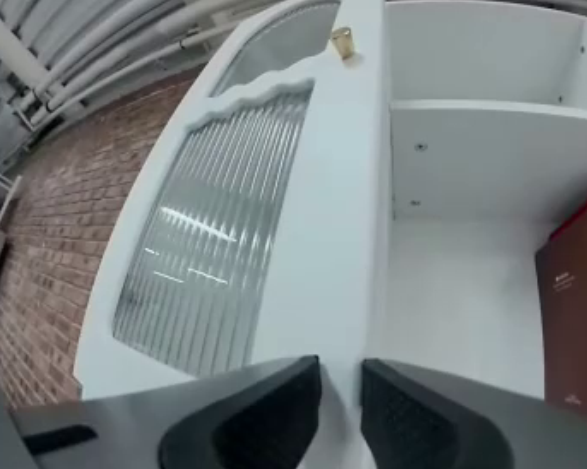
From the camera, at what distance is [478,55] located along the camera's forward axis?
36.3 centimetres

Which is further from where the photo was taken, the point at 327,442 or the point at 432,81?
the point at 432,81

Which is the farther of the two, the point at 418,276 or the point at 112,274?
the point at 418,276

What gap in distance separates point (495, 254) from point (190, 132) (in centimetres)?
47.4

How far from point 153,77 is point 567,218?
6.826ft

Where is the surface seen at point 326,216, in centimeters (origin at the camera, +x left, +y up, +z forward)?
(-1.8, 1.0, 14.0)

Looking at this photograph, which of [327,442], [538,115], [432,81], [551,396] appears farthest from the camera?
[432,81]

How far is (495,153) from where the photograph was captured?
23.9 centimetres

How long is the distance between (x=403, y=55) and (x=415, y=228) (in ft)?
1.150

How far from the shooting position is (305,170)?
15.5 cm

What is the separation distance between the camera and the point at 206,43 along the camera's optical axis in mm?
1185

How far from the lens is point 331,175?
14.7 centimetres

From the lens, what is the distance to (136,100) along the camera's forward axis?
1.403 metres

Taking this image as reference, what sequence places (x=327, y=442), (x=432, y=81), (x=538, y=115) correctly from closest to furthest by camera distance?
(x=327, y=442) < (x=538, y=115) < (x=432, y=81)

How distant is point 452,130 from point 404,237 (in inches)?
8.38

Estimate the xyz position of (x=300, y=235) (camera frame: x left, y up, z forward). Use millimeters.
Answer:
(-4, 0, 142)

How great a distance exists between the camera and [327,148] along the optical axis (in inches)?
6.07

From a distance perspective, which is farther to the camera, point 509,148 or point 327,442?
point 509,148

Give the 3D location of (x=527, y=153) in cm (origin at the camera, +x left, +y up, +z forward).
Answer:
(-27.1, 9.8, 22.0)

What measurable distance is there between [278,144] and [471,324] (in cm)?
36.6

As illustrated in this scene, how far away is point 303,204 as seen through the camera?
14.8cm

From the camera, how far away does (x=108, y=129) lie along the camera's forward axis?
1361 millimetres

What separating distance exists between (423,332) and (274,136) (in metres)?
0.339
